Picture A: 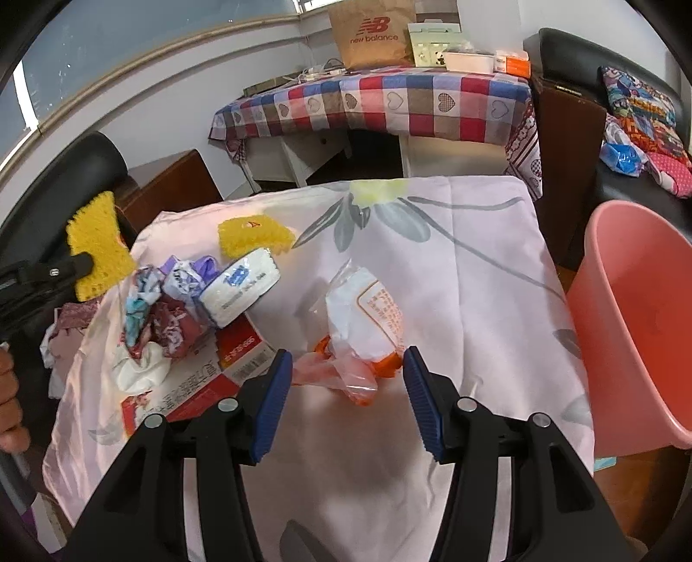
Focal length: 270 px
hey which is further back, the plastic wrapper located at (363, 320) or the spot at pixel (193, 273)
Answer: The spot at pixel (193, 273).
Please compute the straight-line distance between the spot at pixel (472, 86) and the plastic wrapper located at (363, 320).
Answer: About 70.1 cm.
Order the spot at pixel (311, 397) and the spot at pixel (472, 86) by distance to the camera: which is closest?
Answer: The spot at pixel (311, 397).
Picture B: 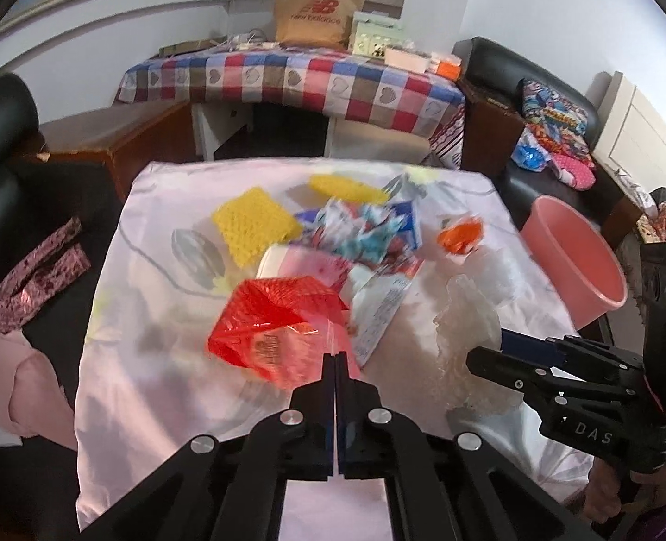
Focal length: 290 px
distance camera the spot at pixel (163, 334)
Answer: About 19.6 cm.
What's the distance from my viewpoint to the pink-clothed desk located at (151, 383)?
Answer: About 16.7 cm.
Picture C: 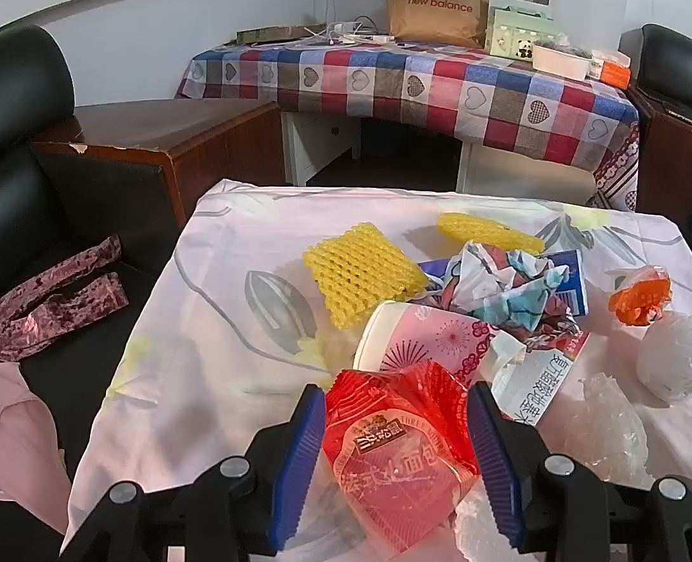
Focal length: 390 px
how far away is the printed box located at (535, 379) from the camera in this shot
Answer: About 19.1 cm.
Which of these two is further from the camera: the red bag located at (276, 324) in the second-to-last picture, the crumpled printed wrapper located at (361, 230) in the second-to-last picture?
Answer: The crumpled printed wrapper.
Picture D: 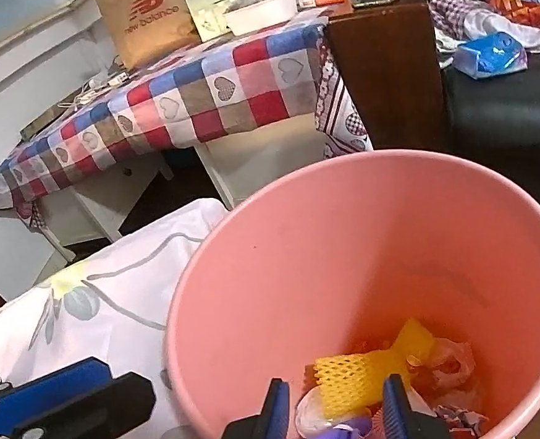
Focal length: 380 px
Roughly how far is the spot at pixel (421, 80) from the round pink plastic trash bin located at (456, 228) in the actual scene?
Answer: About 47.8 cm.
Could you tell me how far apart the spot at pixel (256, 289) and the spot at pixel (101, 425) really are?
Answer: About 19.0 cm.
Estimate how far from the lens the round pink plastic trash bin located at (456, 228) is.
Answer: About 25.3 cm.
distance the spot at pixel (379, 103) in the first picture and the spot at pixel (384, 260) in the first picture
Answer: About 70.1 cm.
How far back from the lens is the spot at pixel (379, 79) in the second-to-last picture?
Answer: About 88.2 cm.
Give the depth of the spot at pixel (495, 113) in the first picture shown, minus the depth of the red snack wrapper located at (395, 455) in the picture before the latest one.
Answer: 34.7 cm.
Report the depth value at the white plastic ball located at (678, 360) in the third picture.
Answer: About 16.7 cm.
